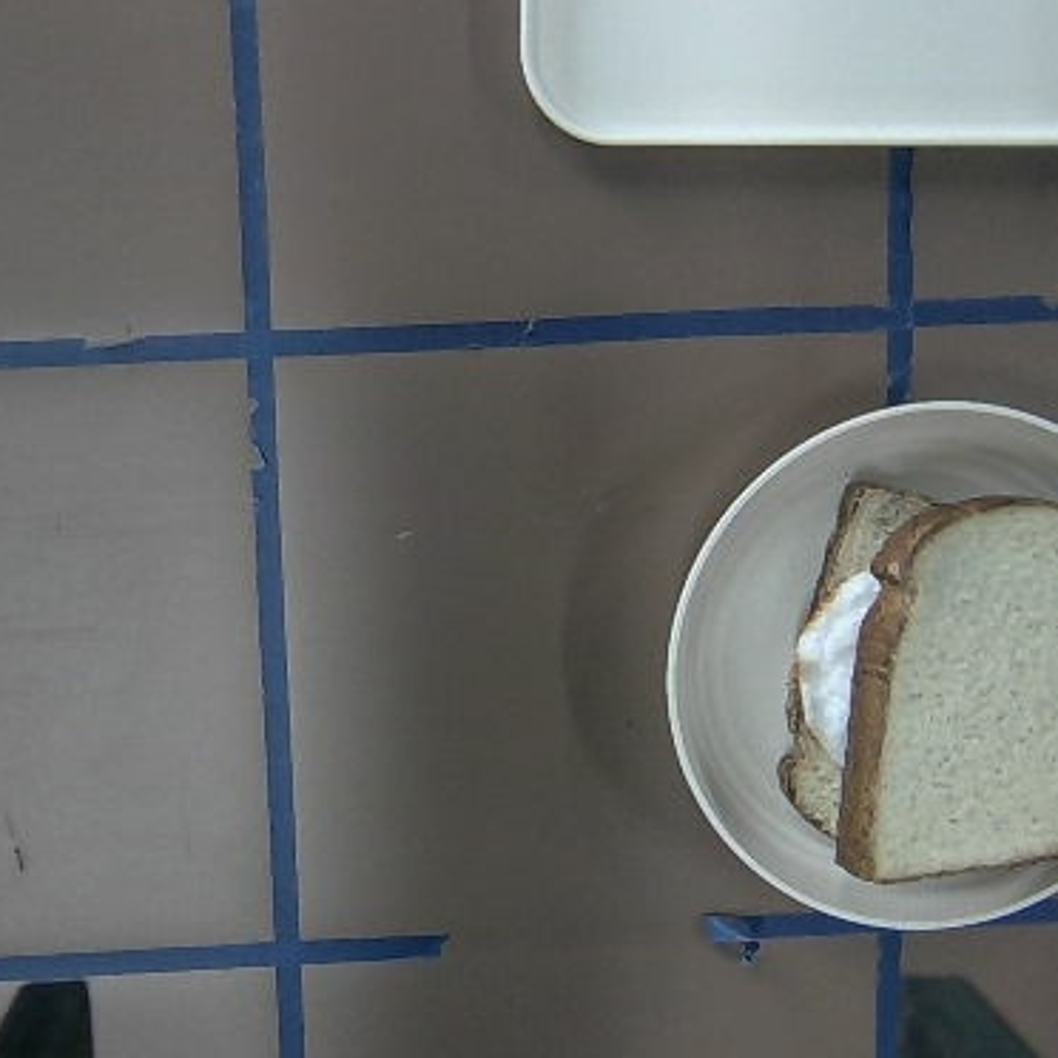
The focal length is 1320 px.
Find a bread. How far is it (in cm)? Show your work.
Position in the image: (988, 635)
Edges: (967, 870), (994, 498)
Size in the image = √((994 - 967)² + (870 - 498)²) = 373 px
Actual size ≈ 13.6 cm
Depth = focal length × actual size / size in the image = 1320 × 13.6 / 373 = 48.1 cm
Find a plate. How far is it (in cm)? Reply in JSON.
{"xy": [951, 450], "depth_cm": 49.2}
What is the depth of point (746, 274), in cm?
49.3
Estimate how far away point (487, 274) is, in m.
0.491
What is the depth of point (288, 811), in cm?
51.7
